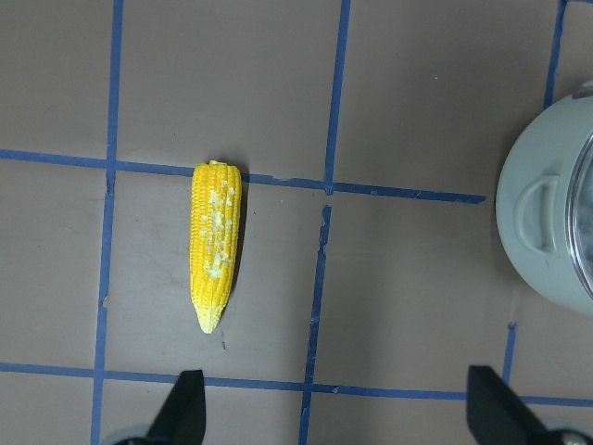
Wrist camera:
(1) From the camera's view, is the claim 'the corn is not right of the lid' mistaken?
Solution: no
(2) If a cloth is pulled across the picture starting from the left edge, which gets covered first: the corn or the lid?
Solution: the corn
